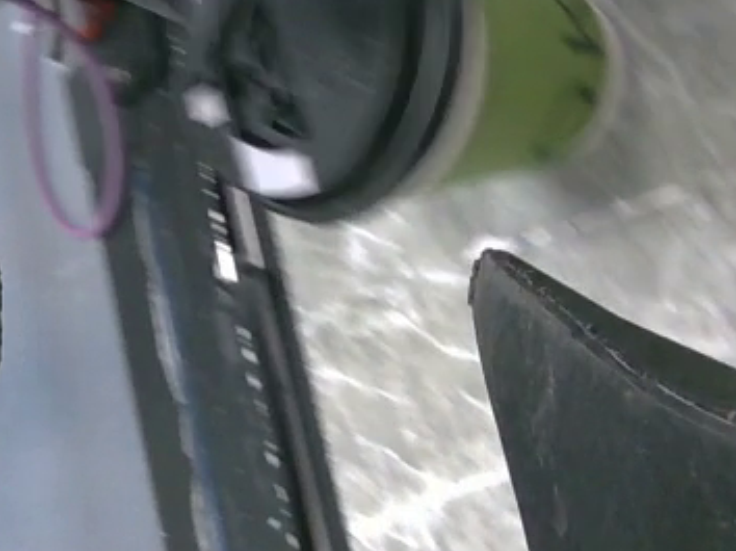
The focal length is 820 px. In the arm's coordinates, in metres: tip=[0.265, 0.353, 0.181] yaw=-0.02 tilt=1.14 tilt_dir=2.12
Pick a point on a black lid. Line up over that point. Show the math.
Black lid: at (331, 61)
Where the gripper would land: (660, 221)
Error right in the image ~ -0.027 m
Error up in the image ~ 0.043 m
Image right, in the arm's axes = (cos(yaw), sin(yaw)) = (cos(-0.02), sin(-0.02)) = (1.000, -0.020)
Image up, in the arm's axes = (-sin(yaw), cos(yaw)) = (0.020, 1.000)
Move = error right * image right + error up * image up = -0.027 * (1.000, -0.020) + 0.043 * (0.020, 1.000) = (-0.026, 0.044) m
Goal = tip + move = (0.265, 0.353) + (-0.026, 0.044) = (0.239, 0.397) m
Length of the move = sqrt((-0.026)**2 + 0.044**2) = 0.051 m
Lined up already (within 0.02 m)? 0.051 >= 0.02, so no
